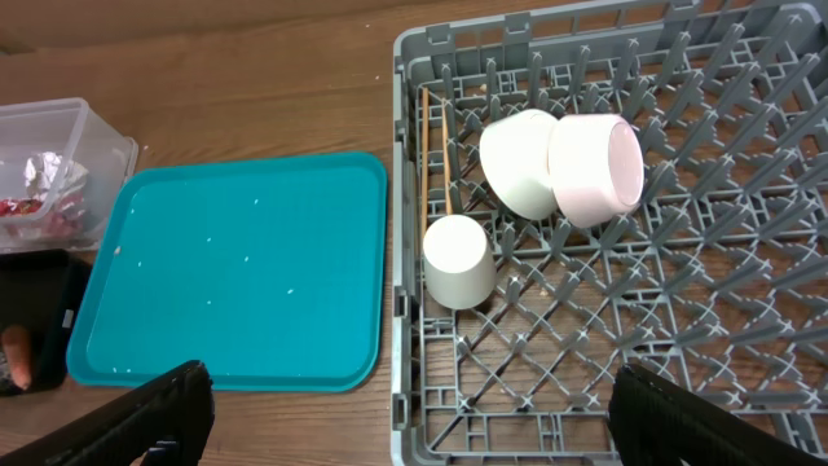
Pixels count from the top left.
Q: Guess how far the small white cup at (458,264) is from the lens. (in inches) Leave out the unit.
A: 14.3
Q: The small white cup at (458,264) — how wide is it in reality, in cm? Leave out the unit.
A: 6.2
